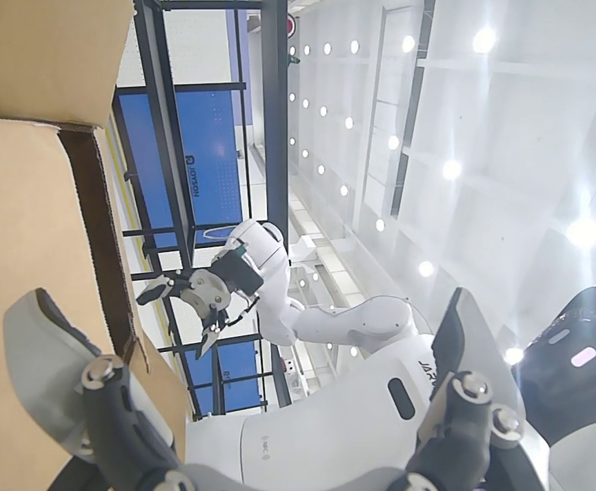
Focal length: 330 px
What depth would a depth sensor at the camera report for point <343, 113>? (in m)
6.22

If you measured straight from point <539, 350> to point <474, 188> with a ruler, what would you get? (in m)
4.50

What distance is point <539, 350> from the camera at? (in m)
0.53

Guess how far point <514, 118> is from the lens. (in m)
4.02

Say whether point <202, 17> sits closer to the lens than point <186, 222> does.
No.

In three-dimensional space, how far apart are point <202, 17> and point <186, 222>? (in m)
2.19

Point <454, 149> is how far from point <343, 113>? (in m)
2.30

